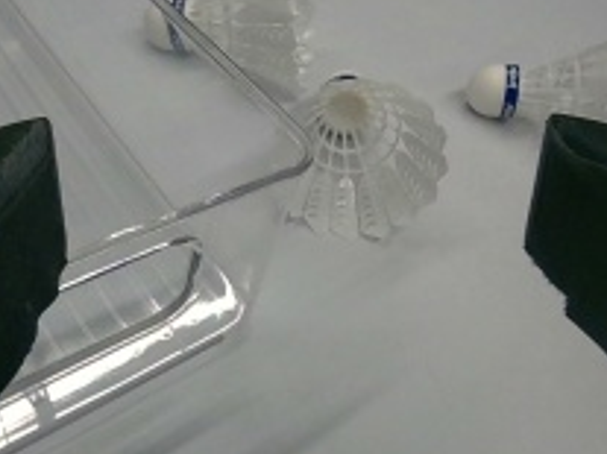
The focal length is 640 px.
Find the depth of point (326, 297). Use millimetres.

231mm

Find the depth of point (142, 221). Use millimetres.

230mm

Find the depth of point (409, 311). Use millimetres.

235mm

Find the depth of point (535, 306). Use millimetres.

252mm

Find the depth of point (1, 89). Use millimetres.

256mm

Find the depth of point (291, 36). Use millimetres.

263mm

